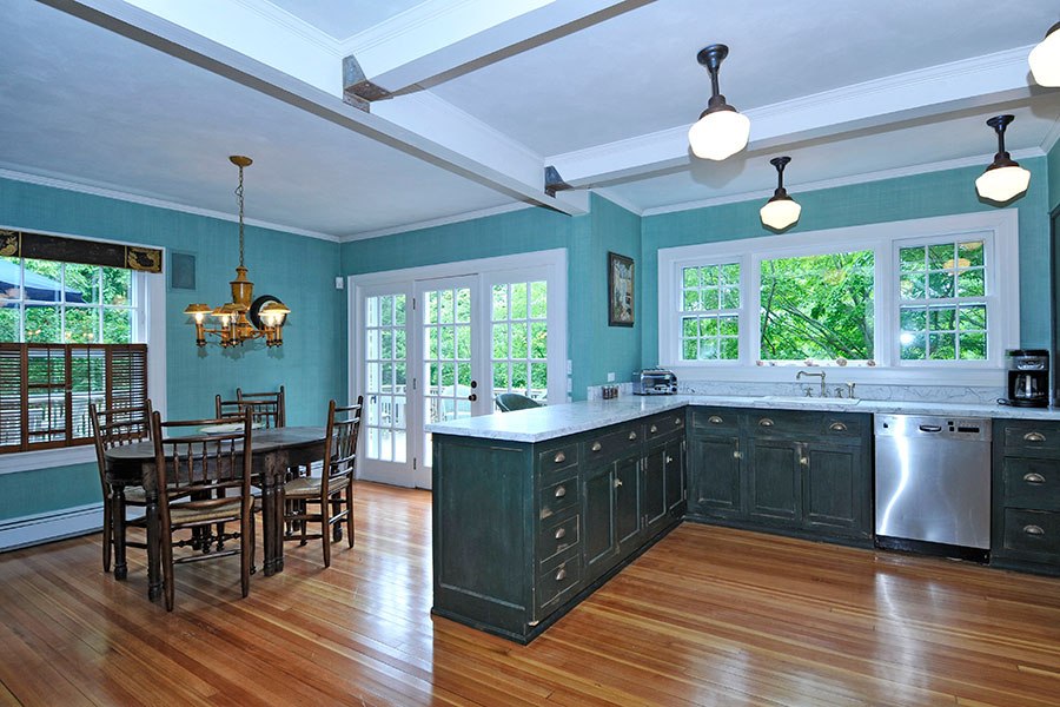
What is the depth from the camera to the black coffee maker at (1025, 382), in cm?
355.1
